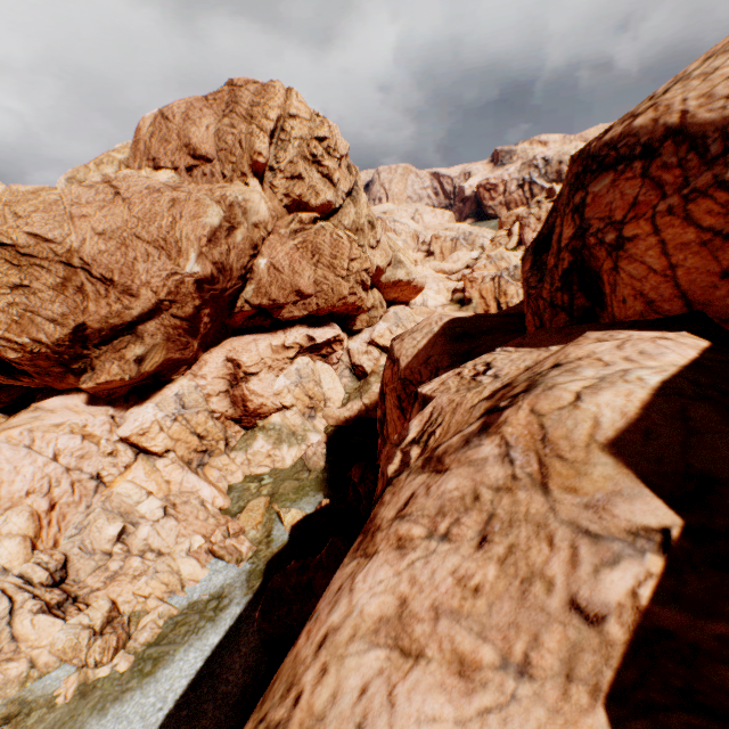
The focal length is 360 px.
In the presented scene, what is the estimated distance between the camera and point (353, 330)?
46281mm

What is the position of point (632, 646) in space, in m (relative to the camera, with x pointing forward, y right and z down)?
(3.38, 2.49, 2.62)

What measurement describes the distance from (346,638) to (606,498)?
12.7 feet

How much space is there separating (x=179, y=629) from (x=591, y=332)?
24.9 metres

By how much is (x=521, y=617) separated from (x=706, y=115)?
10.3 metres

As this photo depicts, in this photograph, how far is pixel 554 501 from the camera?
16.1 ft

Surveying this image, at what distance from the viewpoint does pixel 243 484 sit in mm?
32906

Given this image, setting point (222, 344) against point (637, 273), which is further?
point (222, 344)

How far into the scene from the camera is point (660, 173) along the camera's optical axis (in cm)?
841

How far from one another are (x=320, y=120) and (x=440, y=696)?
44.1m

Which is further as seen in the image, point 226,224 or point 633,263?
point 226,224

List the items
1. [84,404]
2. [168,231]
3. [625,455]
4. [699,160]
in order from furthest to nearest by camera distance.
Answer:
[84,404] > [168,231] > [699,160] > [625,455]

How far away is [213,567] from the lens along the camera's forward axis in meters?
24.7

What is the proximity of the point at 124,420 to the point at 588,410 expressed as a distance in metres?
33.9

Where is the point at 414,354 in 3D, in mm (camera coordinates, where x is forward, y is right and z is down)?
(21219, 2884, -564)

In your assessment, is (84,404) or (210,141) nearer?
(84,404)

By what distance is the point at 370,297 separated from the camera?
145ft

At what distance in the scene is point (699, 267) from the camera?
25.3 feet

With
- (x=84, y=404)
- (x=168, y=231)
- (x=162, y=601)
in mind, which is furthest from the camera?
(x=84, y=404)

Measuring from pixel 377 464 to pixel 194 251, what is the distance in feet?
68.2

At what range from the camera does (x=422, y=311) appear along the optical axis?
4906 centimetres

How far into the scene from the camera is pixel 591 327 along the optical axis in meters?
10.5

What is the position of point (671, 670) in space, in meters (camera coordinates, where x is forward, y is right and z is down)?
(3.15, 2.65, 2.65)
